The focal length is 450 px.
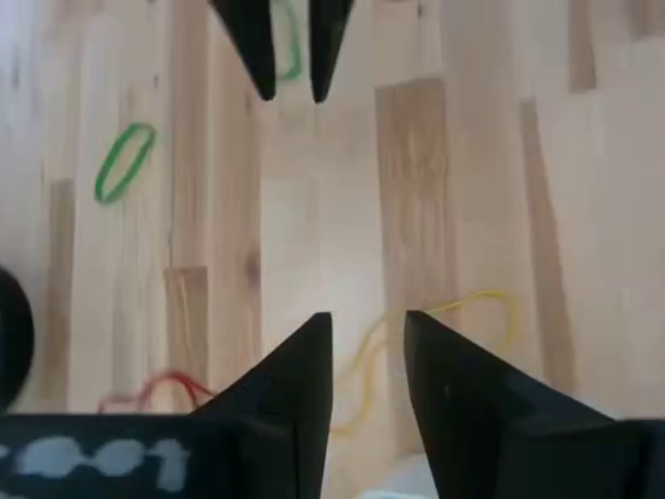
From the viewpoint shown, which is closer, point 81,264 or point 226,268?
point 226,268

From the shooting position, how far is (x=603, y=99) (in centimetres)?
25.8

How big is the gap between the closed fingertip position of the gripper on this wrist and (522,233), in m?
0.187

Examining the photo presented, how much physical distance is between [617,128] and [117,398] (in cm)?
38.6

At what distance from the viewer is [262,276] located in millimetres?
315

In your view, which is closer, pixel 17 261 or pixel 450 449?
pixel 450 449

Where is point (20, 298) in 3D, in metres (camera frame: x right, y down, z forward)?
(-0.267, 0.042, 0.378)

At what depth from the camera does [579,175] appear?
25.7 cm

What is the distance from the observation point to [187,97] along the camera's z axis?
352mm

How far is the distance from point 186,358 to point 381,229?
0.171 m

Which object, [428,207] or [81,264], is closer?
[428,207]

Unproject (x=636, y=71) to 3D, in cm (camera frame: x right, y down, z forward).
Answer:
(17.2, -10.1, 25.4)

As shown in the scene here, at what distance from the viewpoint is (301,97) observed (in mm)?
320

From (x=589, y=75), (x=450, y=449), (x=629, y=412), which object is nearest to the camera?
(x=450, y=449)

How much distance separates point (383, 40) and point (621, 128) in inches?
6.19

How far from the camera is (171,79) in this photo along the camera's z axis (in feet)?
1.178

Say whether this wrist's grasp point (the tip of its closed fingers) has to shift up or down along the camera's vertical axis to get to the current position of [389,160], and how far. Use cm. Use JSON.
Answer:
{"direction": "up", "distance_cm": 7.9}

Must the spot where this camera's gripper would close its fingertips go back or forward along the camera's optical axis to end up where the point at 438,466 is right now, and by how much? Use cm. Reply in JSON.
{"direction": "back", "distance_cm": 2.5}

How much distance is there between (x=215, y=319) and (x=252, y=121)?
0.483 feet

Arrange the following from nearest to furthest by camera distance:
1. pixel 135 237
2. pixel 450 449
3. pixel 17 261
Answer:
pixel 450 449 → pixel 135 237 → pixel 17 261

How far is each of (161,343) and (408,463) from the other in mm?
195

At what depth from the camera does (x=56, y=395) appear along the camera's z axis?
1.188 feet

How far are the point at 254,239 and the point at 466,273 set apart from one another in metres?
0.146

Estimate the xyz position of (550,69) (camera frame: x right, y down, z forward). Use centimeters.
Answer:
(13.1, -10.8, 26.8)

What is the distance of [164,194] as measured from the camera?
349mm

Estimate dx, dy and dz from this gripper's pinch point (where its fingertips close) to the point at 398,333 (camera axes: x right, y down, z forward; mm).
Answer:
(31, 32, 171)

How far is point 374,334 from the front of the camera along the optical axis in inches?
11.22
